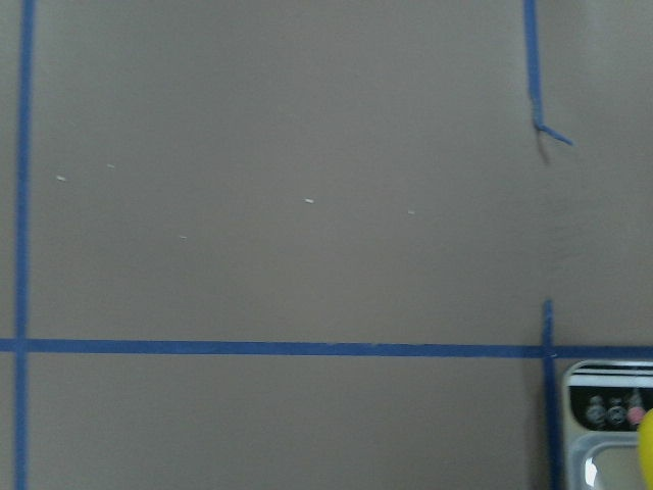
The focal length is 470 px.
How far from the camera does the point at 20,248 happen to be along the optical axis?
34.6 centimetres

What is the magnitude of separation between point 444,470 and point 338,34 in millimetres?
336

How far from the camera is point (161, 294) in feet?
1.14

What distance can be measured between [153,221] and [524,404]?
12.01 inches

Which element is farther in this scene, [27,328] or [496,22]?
[496,22]

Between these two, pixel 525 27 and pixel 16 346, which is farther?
pixel 525 27

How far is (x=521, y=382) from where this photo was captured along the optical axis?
1.148 ft

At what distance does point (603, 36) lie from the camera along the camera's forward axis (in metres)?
0.37

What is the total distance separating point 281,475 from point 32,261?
0.782 ft

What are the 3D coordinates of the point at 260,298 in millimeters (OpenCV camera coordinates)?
(-49, 37, 349)

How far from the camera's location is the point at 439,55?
14.48 inches

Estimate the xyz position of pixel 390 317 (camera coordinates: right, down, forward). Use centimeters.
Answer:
(4.7, 5.2, 35.1)

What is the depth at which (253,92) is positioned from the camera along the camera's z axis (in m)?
0.36

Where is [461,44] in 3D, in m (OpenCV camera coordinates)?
(0.105, -0.158, 0.369)

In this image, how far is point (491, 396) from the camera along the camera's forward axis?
34.8 cm

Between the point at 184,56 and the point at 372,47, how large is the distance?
0.475 ft

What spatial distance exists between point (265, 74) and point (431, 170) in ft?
0.48

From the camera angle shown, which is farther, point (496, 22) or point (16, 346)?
point (496, 22)

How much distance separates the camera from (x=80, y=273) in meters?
0.35

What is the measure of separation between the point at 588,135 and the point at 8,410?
477 mm

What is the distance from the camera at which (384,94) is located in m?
0.36
